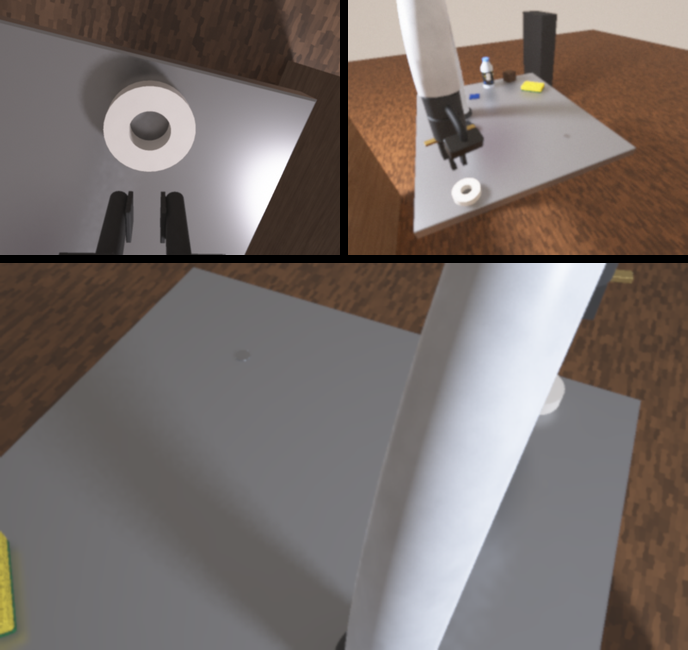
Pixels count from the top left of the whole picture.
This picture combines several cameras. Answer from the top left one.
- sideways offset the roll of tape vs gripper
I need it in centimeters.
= 0.5 to the left
